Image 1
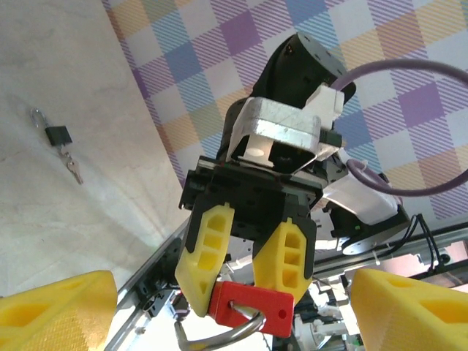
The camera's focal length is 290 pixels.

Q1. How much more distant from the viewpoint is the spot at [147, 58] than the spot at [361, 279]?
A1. around 73.3 centimeters

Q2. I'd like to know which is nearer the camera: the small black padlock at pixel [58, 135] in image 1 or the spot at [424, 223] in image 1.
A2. the small black padlock at pixel [58, 135] in image 1

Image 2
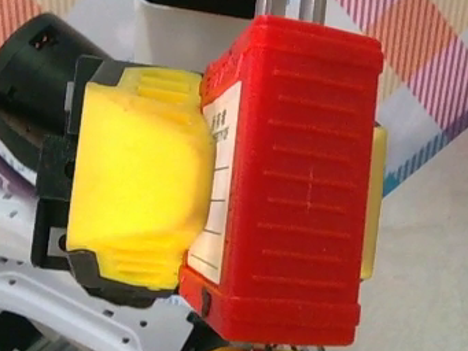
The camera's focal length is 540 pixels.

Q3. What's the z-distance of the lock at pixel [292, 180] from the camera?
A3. around 7.5 centimeters

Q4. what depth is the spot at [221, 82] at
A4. around 9.3 centimeters

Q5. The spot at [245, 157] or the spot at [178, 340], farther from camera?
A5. the spot at [178, 340]

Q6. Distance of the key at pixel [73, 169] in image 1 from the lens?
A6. around 44.8 centimeters

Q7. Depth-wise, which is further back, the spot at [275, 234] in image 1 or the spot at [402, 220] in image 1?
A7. the spot at [402, 220] in image 1

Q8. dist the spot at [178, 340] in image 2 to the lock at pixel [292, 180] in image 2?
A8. around 37.1 centimeters

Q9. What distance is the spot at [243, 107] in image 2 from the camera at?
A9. around 7.8 centimeters

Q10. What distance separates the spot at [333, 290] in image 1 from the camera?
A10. around 82.5 centimeters

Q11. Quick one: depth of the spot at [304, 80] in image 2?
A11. around 7.6 centimeters

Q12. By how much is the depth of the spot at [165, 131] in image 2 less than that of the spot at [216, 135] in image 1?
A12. 73.7 centimeters

